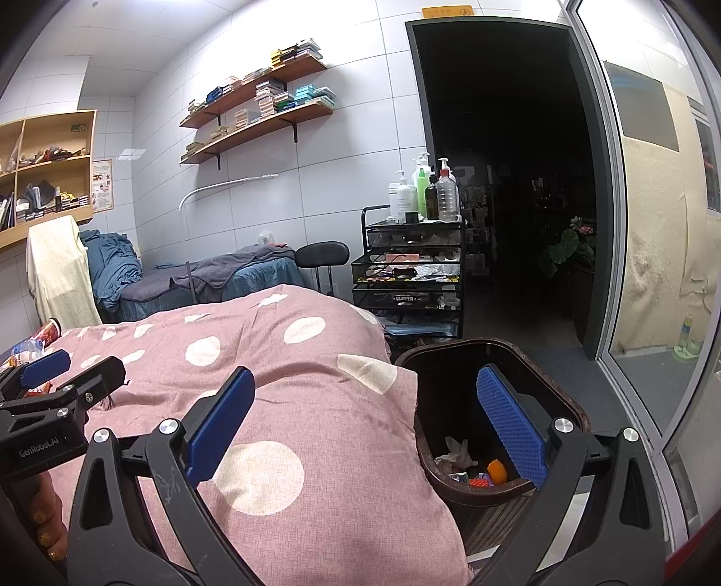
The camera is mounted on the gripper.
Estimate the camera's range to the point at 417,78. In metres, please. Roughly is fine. It's roughly 1.10 metres from the lens.
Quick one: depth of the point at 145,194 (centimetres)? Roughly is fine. The point at 145,194 sits about 207 centimetres away.
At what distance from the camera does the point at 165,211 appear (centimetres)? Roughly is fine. Roughly 200 centimetres from the viewpoint.
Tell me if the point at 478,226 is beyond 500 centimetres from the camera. No
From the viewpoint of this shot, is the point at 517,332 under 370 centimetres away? Yes
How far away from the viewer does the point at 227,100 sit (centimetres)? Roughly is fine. That's 135 centimetres.
